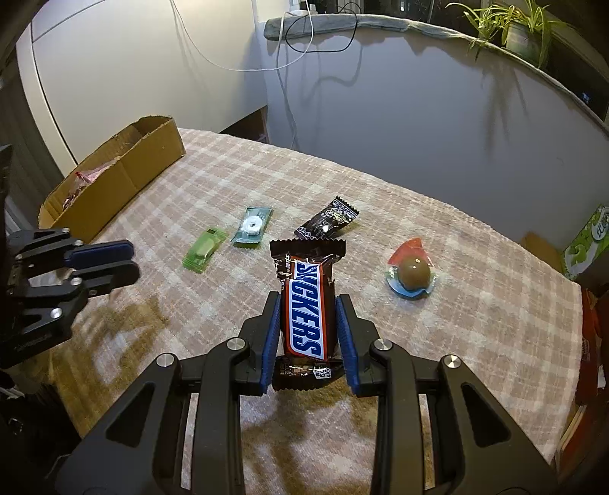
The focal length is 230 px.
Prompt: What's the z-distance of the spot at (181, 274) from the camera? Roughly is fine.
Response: It's about 7 inches away.

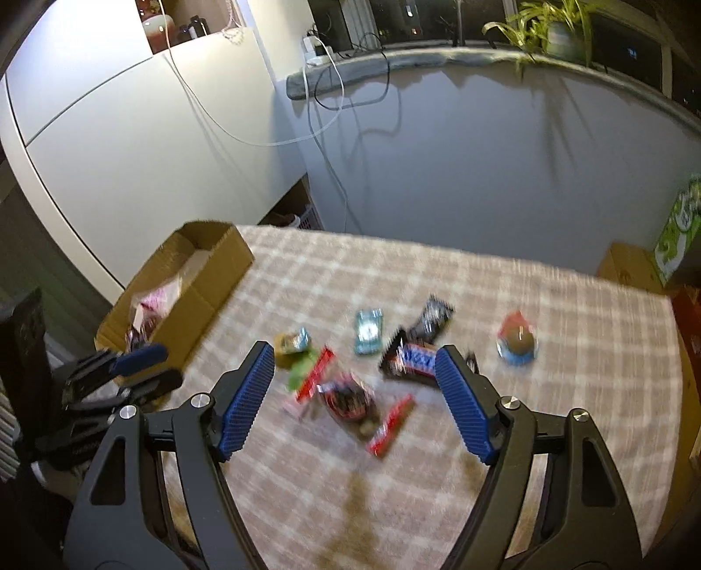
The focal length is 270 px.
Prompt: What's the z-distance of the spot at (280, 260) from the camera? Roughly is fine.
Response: It's about 14 inches away.

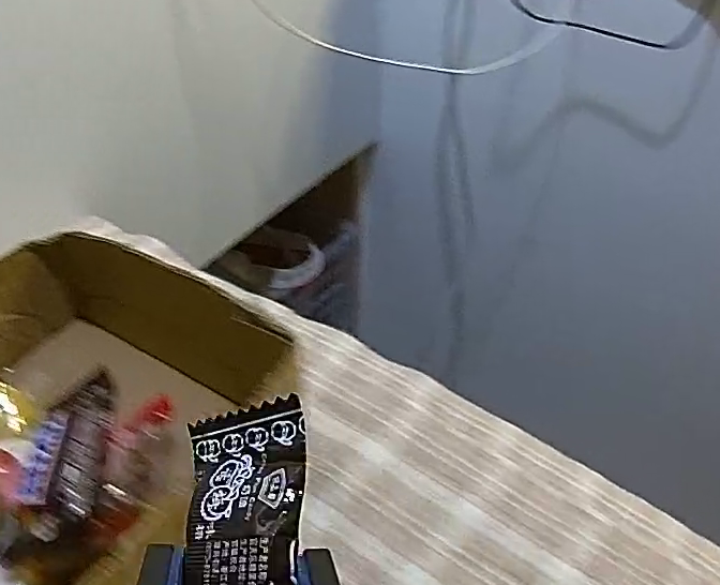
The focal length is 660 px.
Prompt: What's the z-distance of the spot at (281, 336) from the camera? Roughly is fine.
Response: It's about 10 inches away.

